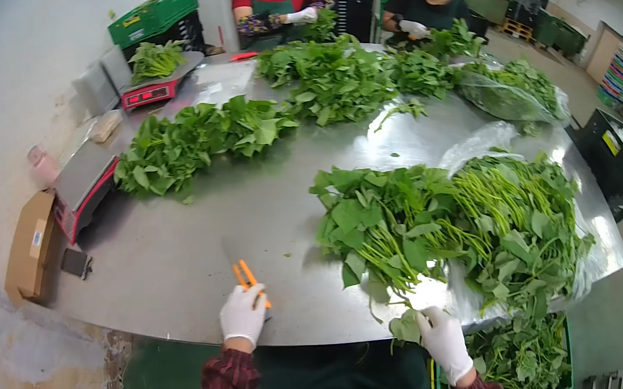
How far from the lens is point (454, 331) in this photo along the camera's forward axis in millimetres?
315

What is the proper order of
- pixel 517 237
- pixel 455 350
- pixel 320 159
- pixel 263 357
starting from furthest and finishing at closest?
pixel 320 159
pixel 263 357
pixel 517 237
pixel 455 350

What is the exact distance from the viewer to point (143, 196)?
2.279 ft

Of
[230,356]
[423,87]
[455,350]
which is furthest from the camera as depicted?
[423,87]

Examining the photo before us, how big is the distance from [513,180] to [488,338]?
0.473 metres

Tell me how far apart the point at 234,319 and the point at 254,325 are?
0.123 ft

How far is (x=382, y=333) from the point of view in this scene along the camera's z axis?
0.451 metres

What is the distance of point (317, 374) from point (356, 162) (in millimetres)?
539

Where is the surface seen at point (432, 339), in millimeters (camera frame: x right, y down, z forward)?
(181, 219, 330)

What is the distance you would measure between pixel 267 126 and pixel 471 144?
615 mm

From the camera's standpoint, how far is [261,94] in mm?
963

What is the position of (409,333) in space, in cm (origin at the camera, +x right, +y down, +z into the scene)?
(19.1, 27.0, 44.4)

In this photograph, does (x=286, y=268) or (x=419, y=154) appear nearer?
(x=286, y=268)

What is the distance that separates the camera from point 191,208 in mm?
655

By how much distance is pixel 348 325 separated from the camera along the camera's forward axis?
18.36 inches

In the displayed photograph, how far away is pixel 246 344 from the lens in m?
0.384

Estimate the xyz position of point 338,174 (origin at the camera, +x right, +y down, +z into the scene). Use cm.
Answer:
(5.2, -3.9, 52.1)

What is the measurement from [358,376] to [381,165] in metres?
0.527

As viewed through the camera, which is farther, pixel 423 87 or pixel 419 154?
pixel 423 87

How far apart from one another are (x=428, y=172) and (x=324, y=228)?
0.275m

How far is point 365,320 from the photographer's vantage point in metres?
0.467

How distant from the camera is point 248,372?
0.345 m
